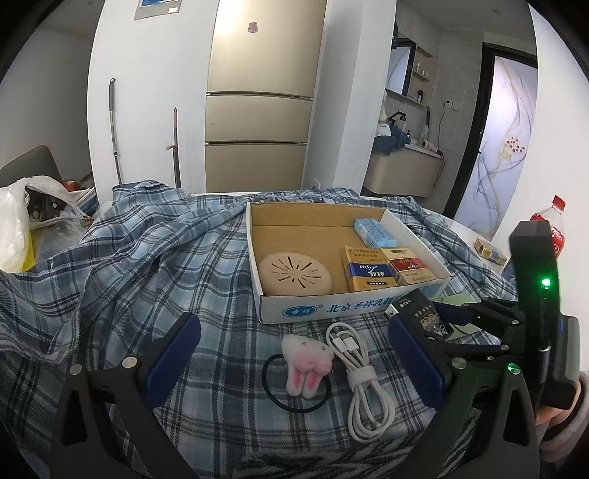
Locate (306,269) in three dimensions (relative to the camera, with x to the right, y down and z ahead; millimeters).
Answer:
(13, 23, 248)

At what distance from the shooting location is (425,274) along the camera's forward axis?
0.847 ft

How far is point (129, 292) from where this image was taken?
18.5 cm

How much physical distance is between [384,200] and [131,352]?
0.48 metres

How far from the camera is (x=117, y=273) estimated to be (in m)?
0.20

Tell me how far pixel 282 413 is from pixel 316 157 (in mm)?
1614

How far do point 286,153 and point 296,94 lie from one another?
0.32 m

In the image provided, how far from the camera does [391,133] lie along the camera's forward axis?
1.27 meters

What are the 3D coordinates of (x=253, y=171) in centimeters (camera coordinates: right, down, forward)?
(-21.0, -39.0, 109.5)

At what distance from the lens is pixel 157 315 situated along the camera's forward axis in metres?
0.17

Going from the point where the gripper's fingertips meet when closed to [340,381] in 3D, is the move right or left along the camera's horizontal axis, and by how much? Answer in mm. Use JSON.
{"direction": "right", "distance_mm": 39}

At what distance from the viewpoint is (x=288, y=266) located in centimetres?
24.9

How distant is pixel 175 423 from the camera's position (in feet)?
0.36

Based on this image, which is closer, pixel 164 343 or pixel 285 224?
pixel 164 343

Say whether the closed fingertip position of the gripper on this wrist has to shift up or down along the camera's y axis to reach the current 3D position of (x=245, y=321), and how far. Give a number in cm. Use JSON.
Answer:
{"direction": "down", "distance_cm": 3.3}

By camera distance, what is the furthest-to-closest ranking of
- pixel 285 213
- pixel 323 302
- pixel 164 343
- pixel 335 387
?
pixel 285 213 > pixel 323 302 > pixel 335 387 > pixel 164 343

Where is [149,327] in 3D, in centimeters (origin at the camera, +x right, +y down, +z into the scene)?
(-13.5, 7.4, 17.0)

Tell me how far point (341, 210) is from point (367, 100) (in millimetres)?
1160

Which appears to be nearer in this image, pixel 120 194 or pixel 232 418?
pixel 232 418

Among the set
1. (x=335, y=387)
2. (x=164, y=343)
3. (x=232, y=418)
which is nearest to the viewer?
(x=164, y=343)

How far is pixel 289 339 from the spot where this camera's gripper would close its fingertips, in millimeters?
54

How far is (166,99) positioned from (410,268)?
1589mm

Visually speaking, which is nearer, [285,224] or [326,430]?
[326,430]

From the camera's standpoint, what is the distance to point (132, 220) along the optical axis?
0.27m

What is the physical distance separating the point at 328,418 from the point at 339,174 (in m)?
1.39

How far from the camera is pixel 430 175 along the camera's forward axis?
5.145 feet

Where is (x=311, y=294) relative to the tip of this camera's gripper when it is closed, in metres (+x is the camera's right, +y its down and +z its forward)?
(0.016, 0.009, 0.083)
